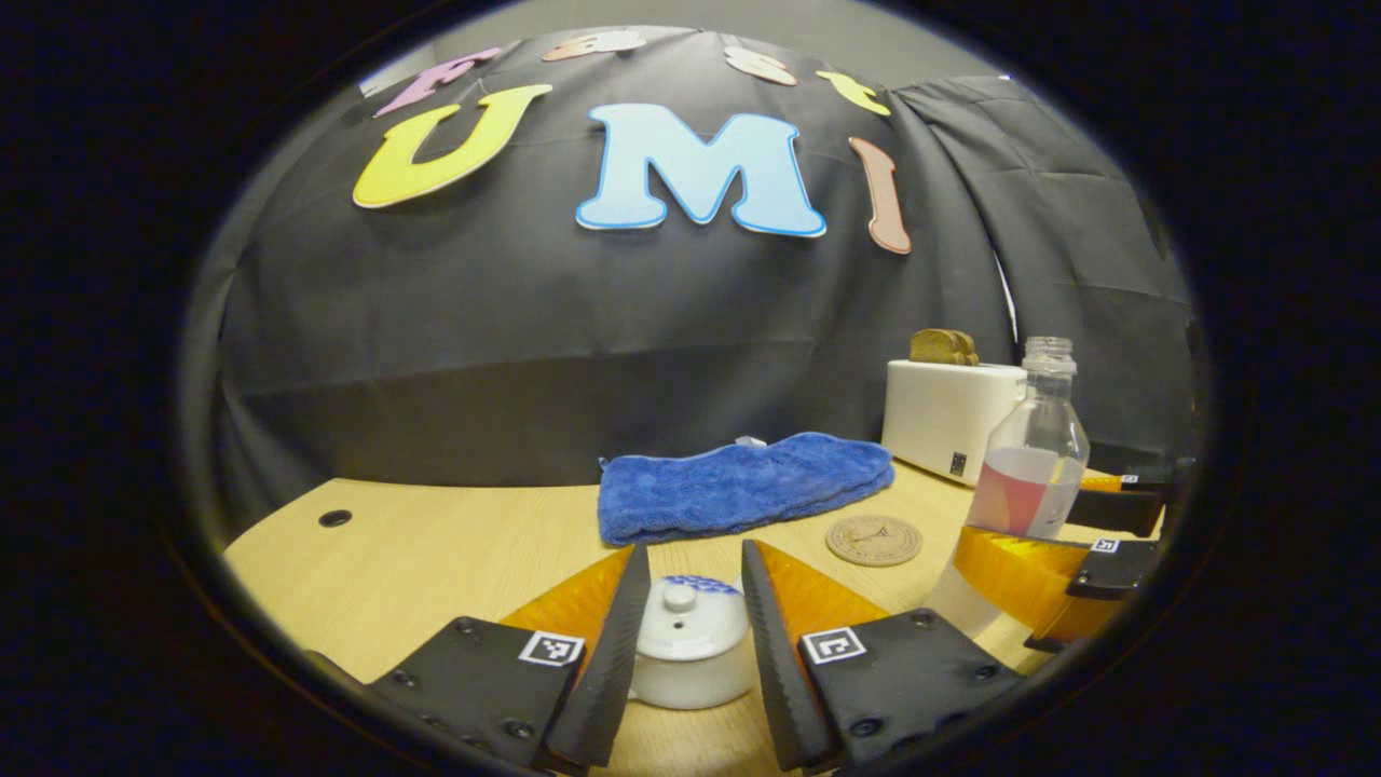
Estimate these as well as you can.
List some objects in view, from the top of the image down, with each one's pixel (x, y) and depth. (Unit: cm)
blue letter M: [698, 174]; 41.1 cm
white toaster: [939, 419]; 37.6 cm
blue towel: [728, 489]; 37.1 cm
round wooden coaster: [872, 541]; 27.0 cm

